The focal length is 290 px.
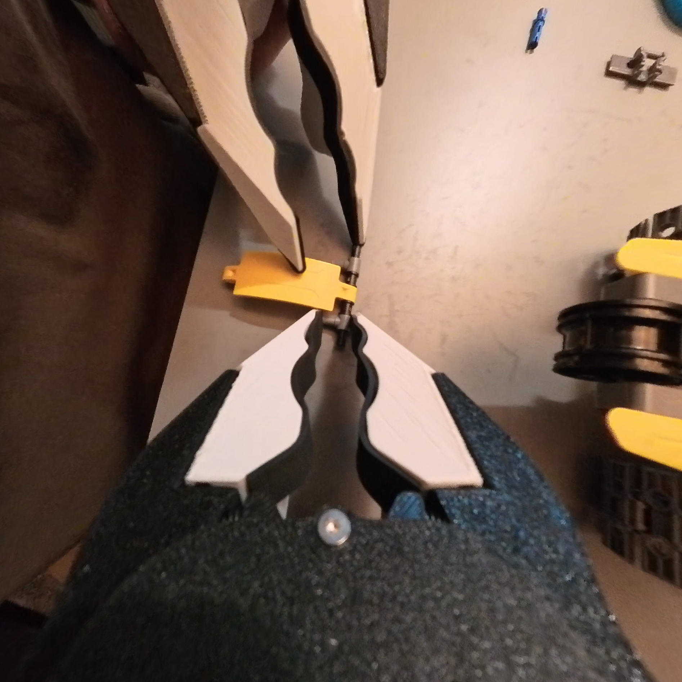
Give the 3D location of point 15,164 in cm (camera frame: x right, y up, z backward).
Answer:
(-14.5, 7.9, -12.9)

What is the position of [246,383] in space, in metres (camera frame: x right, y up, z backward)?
(-0.029, -0.013, -0.090)

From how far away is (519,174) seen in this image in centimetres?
16.9

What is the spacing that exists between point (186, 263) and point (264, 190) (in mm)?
82

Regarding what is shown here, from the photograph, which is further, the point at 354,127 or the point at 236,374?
the point at 354,127

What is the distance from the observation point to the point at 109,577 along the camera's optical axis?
48mm

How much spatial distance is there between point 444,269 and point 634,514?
0.132 metres

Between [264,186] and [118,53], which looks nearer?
[264,186]

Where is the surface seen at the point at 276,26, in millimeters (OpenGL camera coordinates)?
(-30, 147, -136)

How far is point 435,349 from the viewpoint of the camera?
0.508ft

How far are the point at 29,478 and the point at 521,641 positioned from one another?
0.659 ft

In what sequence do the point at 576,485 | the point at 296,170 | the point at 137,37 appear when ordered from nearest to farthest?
the point at 137,37
the point at 576,485
the point at 296,170

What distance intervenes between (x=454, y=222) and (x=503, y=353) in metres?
0.078

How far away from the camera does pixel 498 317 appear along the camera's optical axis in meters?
0.157

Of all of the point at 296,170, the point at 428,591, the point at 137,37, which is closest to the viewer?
the point at 428,591

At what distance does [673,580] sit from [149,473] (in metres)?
0.173

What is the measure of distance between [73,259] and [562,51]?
30.6cm

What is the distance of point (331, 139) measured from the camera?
0.128 meters

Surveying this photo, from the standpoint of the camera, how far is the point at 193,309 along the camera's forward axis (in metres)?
0.158

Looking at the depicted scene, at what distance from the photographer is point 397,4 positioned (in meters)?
0.186

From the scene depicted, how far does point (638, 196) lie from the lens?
0.166m

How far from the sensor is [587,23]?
182 mm

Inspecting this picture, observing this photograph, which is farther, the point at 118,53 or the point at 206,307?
the point at 118,53
